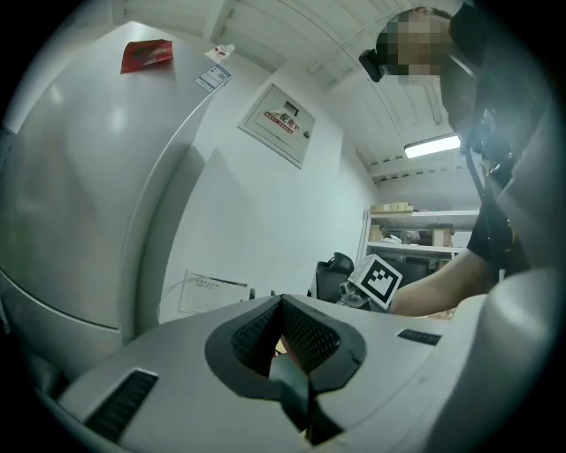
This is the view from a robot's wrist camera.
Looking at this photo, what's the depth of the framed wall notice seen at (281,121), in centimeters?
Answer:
Its depth is about 77.6 cm.
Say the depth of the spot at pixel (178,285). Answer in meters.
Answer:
It's roughly 0.487 m from the lens.
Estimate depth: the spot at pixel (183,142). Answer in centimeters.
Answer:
37.9 cm, roughly.
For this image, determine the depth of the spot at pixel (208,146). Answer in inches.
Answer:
That's 21.9 in.
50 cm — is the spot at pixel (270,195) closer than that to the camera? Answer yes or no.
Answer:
no
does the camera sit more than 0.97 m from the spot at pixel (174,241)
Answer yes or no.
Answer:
no
